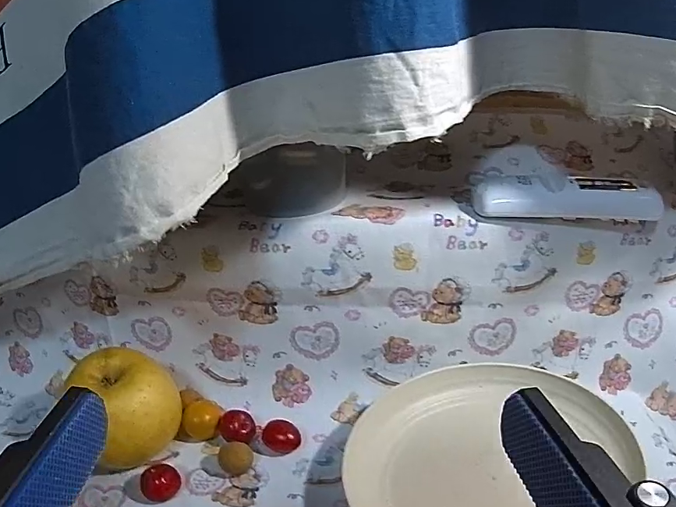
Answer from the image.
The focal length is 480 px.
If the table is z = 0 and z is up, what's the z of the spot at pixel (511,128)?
182 millimeters.

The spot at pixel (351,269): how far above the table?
111 millimeters.

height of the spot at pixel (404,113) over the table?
219 millimeters.

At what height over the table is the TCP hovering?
165 millimeters.

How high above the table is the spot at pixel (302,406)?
0 millimeters.

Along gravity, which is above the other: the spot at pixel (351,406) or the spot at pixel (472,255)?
The spot at pixel (472,255).

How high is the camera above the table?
249 millimeters.

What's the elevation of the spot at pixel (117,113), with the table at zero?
236 millimeters.

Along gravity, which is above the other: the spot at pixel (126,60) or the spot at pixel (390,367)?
The spot at pixel (126,60).

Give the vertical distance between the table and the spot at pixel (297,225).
140 millimeters.

